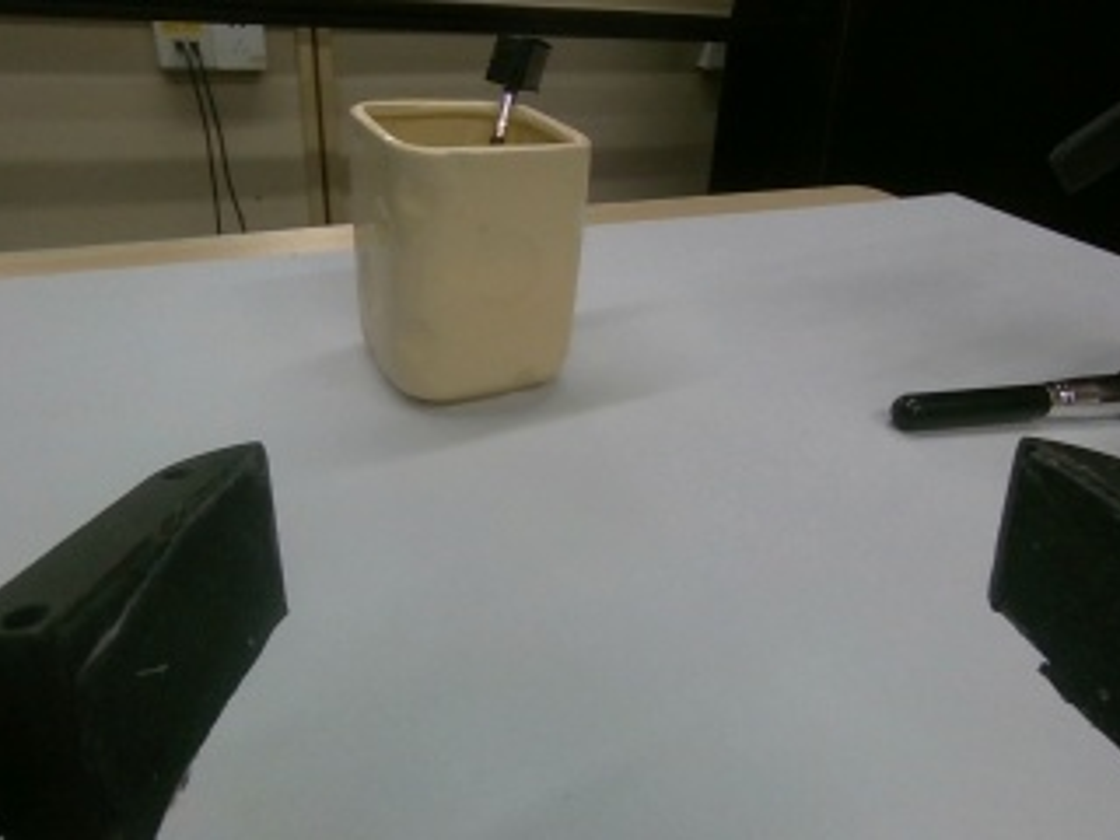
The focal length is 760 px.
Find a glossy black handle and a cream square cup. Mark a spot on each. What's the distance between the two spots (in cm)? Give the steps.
Glossy black handle: at (985, 407), depth: about 34.6 cm
Cream square cup: at (463, 204), depth: about 27.5 cm
Gap in the image plane: about 24.1 cm
Depth gap = 34.6 - 27.5 = 7.1 cm
Total distance = sqrt(gap in the image plane^2 + depth gap^2) = sqrt(24.1^2 + 7.1^2) = 25.1 cm
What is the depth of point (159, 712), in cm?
6.7
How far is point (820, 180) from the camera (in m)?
1.553
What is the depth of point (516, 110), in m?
0.335
